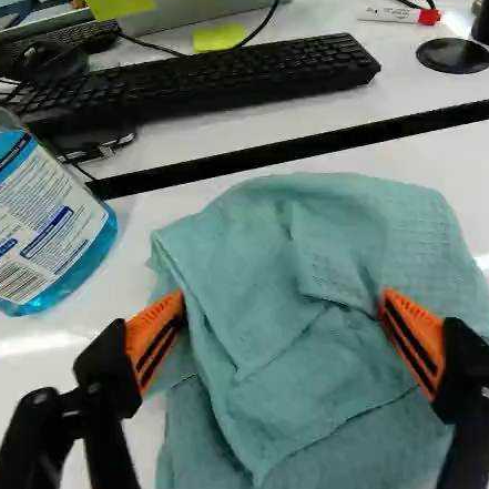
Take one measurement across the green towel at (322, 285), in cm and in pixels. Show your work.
Real size: about 17.6 cm
Edge pixels: (320, 174), (326, 450)
Size in the image = sqrt((326 - 320)^2 + (450 - 174)^2) = 276 px
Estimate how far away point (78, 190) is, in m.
0.201
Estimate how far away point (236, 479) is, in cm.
12.9
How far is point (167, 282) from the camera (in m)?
0.188
